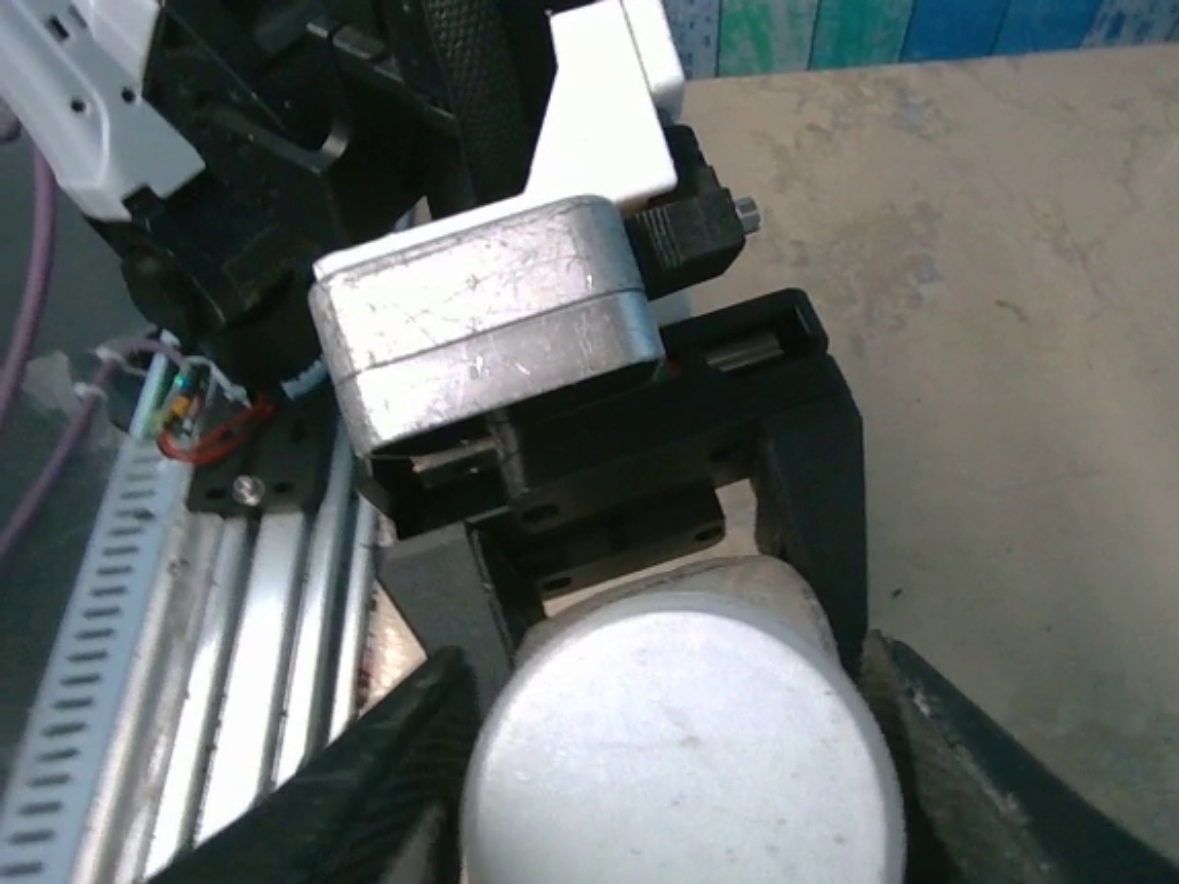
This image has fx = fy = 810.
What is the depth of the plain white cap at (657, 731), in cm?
7.3
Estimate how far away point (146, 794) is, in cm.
34.7
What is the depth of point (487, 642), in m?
0.147
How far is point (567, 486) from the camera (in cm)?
15.5
